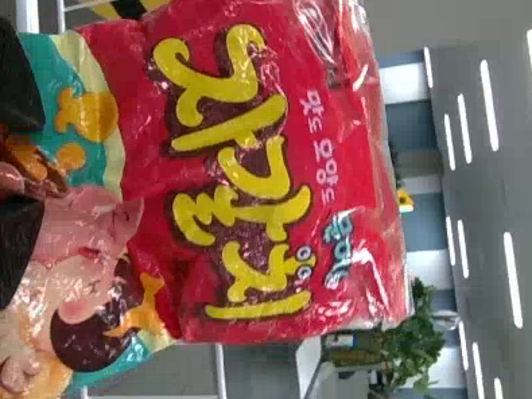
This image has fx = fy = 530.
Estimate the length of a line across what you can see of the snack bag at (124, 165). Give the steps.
Real span ≈ 13.6 cm
Edge pixels: (80, 29), (180, 338)
Span in the image = √((180 − 80)² + (338 − 29)²) = 325 px
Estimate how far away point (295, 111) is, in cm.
20.3
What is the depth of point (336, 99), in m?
0.21
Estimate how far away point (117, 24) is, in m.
0.22
